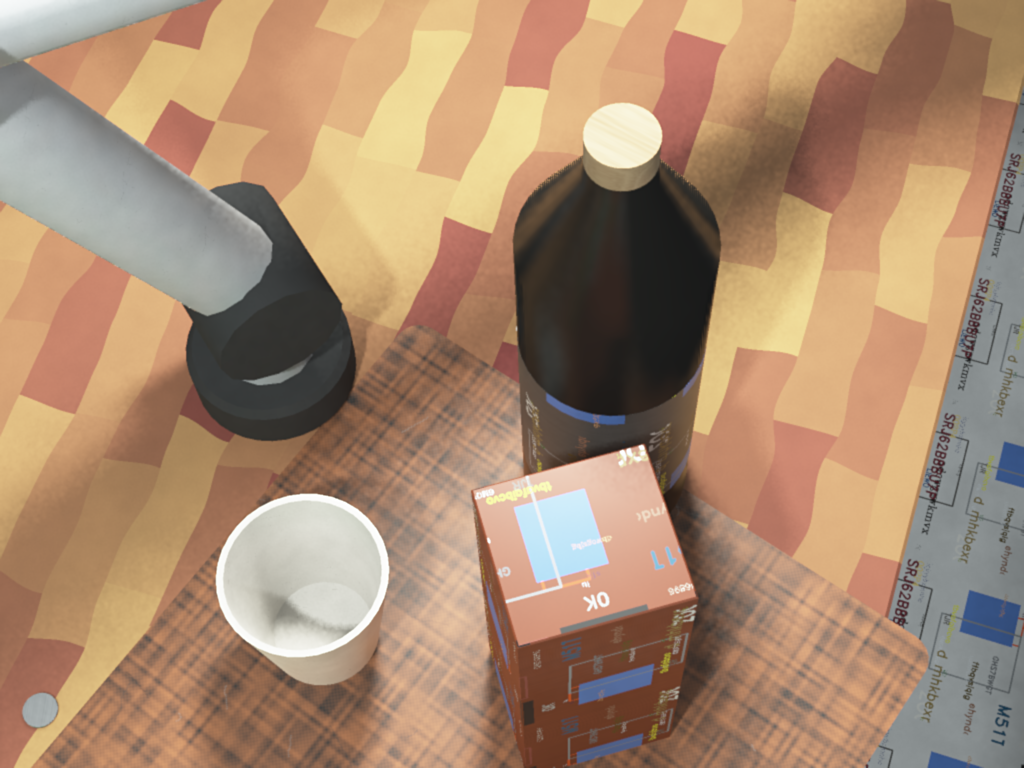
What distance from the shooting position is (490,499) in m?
0.711

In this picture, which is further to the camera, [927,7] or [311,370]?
[927,7]

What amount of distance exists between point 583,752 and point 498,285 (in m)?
0.280

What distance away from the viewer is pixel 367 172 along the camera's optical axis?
40.64 inches

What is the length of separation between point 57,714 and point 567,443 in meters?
0.301

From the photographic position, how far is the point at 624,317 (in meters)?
0.710

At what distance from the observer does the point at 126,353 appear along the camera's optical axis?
98.1 cm

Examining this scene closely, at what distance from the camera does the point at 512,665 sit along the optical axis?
743mm

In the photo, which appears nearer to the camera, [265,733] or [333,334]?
[265,733]

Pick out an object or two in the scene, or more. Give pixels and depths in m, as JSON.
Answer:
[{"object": "bottle", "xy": [614, 302], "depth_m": 0.706}, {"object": "cup", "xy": [306, 586], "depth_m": 0.911}]

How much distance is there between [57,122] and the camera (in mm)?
687

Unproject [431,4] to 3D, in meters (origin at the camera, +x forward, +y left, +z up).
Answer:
(1.087, 0.050, 0.237)

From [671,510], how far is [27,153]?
403mm

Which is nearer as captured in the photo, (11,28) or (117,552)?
(11,28)

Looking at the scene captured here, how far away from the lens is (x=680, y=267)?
0.707 m

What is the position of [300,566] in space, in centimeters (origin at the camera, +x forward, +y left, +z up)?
(89.5, 10.9, -9.4)

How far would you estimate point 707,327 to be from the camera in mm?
768

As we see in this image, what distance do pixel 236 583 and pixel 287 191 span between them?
27.7 cm
